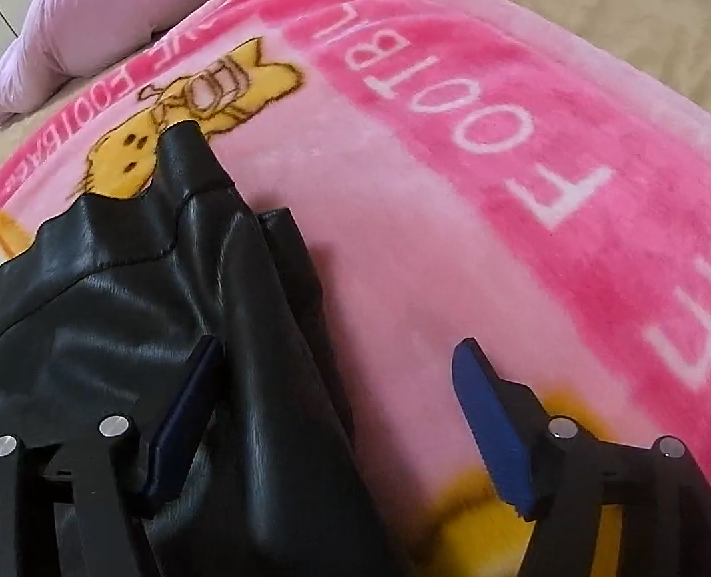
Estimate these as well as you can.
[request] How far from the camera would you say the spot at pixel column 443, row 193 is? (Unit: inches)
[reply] The camera is 6.3 in from the spot at pixel column 443, row 193.
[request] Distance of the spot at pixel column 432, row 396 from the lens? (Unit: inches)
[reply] The depth is 4.9 in.
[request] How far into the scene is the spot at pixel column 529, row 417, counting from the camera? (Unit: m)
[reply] About 0.083 m.
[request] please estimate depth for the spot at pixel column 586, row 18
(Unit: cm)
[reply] Depth: 21.3 cm.
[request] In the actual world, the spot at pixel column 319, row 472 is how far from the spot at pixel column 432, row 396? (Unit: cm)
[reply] Best guess: 4.7 cm.
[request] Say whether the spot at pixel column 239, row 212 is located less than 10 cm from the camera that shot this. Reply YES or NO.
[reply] NO
